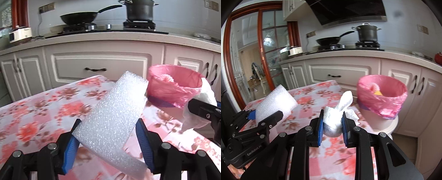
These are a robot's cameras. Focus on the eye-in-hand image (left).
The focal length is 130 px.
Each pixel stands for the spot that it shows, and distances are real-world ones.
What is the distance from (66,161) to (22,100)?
18.99 inches

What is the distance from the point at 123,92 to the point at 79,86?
0.416 meters

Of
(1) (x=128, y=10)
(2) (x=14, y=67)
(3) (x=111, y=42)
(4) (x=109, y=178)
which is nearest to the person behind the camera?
(4) (x=109, y=178)

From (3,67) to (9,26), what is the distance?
0.619m

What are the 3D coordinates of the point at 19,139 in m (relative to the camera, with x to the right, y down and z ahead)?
(-0.239, 0.131, 0.251)

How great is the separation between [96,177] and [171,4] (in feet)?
4.121

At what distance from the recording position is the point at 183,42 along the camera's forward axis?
1.608 ft

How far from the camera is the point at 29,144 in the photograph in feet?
0.801

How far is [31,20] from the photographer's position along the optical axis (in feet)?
3.991

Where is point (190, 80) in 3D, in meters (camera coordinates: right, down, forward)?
(0.351, -0.041, 0.475)

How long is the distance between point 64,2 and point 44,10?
0.299m

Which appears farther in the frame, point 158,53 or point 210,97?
point 158,53

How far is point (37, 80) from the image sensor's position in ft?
2.901

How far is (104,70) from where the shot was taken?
0.696 meters

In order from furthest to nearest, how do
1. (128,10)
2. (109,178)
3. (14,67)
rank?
(14,67) → (128,10) → (109,178)

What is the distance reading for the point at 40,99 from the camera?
1.390 ft

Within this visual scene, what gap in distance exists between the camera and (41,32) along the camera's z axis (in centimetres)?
126.4

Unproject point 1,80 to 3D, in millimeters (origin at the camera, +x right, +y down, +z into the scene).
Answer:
(-1356, -125, 1127)

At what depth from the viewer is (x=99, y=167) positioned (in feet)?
0.683

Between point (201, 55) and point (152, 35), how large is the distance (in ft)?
0.945

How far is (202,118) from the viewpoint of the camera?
126 millimetres

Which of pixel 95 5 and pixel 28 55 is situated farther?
pixel 95 5

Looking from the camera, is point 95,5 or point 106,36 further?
point 95,5
